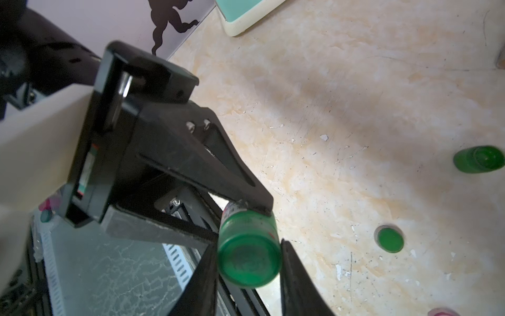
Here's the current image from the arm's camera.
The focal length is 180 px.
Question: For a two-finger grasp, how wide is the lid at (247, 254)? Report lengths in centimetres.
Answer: ~3.2 centimetres

